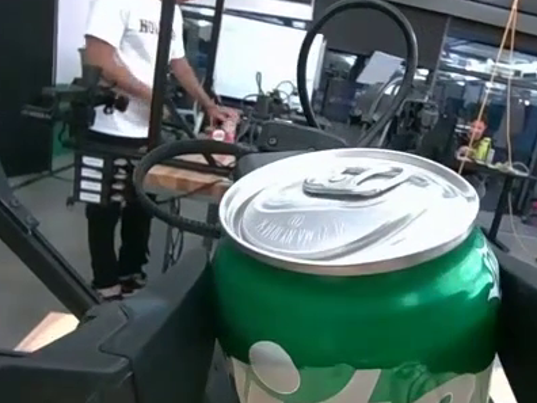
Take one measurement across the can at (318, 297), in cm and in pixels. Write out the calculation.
Actual size ≈ 5.5 cm
Endpoints: (216, 297), (498, 297)
Size in pixels = 498 − 216 = 282 px
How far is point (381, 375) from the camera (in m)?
0.074
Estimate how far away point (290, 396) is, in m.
0.078
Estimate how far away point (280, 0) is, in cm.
374.3
